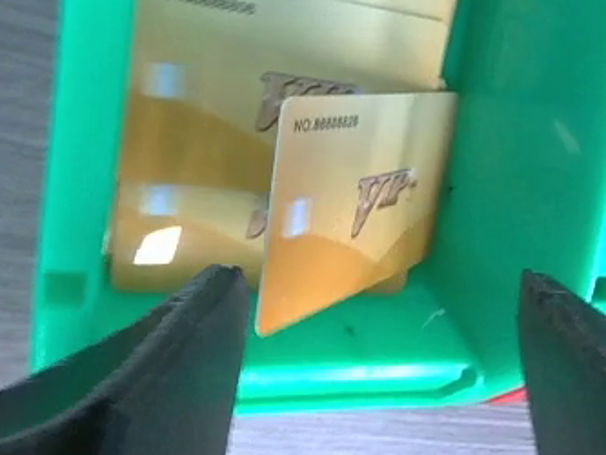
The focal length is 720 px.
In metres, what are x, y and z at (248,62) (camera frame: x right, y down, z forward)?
(-0.014, -0.043, 0.187)

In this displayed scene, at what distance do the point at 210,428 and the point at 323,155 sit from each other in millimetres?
79

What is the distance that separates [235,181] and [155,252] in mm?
28

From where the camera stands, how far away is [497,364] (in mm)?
188

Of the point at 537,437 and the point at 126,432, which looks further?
the point at 537,437

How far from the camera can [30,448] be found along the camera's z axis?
64 mm

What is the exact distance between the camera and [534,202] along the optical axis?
0.574 feet

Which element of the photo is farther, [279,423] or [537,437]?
[279,423]

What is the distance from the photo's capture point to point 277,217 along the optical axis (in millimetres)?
173

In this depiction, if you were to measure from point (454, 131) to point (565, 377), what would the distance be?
120 millimetres

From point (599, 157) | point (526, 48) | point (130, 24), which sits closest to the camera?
point (130, 24)

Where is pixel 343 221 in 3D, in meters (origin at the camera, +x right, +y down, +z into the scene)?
(0.011, -0.002, 0.191)

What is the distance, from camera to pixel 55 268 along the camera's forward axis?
0.12 metres

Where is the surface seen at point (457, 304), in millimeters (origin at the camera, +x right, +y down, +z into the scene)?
(46, 23, 210)

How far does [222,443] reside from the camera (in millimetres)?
132

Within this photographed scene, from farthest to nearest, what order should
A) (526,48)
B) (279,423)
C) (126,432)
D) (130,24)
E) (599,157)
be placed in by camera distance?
(279,423) → (526,48) → (599,157) → (130,24) → (126,432)

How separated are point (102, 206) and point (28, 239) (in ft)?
0.28

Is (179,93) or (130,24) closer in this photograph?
(130,24)

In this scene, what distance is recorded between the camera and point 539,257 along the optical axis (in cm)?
17.2

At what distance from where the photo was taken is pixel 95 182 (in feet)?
0.40

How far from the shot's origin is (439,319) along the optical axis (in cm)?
21.1

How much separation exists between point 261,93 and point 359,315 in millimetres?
68
